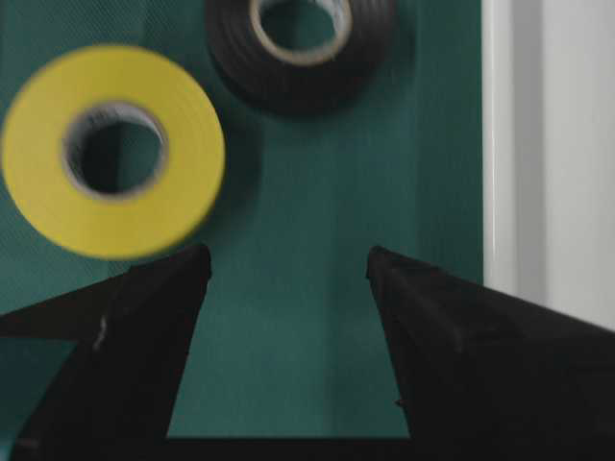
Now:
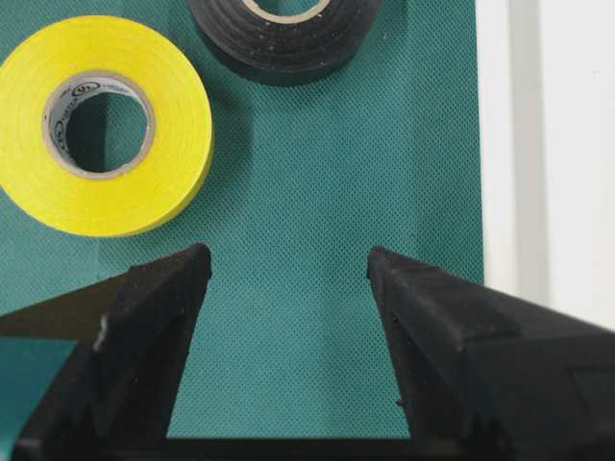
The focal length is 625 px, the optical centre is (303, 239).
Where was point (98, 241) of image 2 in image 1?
[107, 263]
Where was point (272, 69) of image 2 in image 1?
[283, 102]
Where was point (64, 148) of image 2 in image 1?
[80, 172]
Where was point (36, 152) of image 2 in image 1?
[53, 174]
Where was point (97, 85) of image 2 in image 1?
[115, 114]
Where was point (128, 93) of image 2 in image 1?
[144, 122]
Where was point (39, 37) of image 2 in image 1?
[61, 66]
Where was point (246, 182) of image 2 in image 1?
[254, 210]
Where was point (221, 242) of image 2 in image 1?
[227, 265]
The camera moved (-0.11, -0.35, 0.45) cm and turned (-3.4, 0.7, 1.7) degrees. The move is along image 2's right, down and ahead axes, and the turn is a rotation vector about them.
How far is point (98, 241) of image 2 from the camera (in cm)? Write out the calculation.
Same point in image 1: (107, 263)
Lens distortion: small
With the camera's turn undone = (107, 263) rotated by (3.4, -0.7, -1.7) degrees = (99, 232)
Shift in y = 232 - 241 = -9 px, too small to triangulate
Depth by eye ≈ 22.4 cm
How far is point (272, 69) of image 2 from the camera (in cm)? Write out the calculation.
Same point in image 1: (283, 102)
Lens distortion: small
With the camera's turn undone = (283, 102) rotated by (3.4, -0.7, -1.7) degrees = (270, 63)
Shift in y = 63 - 69 = -6 px, too small to triangulate
Depth by eye ≈ 21.4 cm
